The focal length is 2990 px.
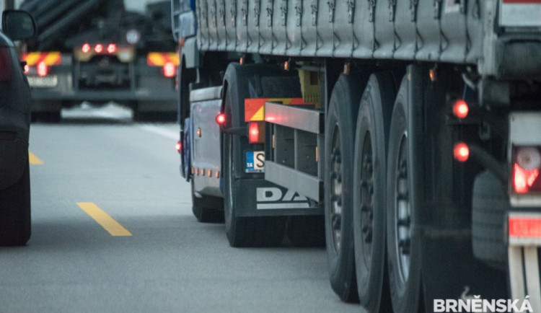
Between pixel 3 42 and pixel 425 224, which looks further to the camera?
pixel 3 42

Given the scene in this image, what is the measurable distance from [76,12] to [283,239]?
120ft

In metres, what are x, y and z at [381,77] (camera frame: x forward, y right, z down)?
(14.74, 0.55, -0.39)

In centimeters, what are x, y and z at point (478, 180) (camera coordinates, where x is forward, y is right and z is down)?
(1188, 83, 10)

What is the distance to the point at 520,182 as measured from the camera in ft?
36.9

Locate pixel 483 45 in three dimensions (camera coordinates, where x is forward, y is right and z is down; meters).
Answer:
(10.80, 0.77, -0.40)

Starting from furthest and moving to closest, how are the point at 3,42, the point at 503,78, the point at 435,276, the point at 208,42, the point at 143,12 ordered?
1. the point at 143,12
2. the point at 208,42
3. the point at 3,42
4. the point at 435,276
5. the point at 503,78

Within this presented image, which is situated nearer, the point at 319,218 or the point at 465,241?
the point at 465,241

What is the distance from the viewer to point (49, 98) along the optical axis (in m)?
60.0

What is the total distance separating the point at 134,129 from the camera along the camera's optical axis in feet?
192

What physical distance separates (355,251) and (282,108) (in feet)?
13.9

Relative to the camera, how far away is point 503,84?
1099cm

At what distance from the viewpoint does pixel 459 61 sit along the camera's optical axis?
11344 millimetres

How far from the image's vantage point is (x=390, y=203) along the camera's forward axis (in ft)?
46.6

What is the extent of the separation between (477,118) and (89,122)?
2064 inches

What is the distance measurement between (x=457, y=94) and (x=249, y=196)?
8647mm

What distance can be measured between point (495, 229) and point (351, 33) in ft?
12.3

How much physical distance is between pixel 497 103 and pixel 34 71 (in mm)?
48595

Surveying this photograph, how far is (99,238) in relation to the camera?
2267 centimetres

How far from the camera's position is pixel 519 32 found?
34.9 ft

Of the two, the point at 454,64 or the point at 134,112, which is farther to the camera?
the point at 134,112

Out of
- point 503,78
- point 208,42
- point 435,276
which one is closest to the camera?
point 503,78

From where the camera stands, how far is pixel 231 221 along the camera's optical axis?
71.0 ft
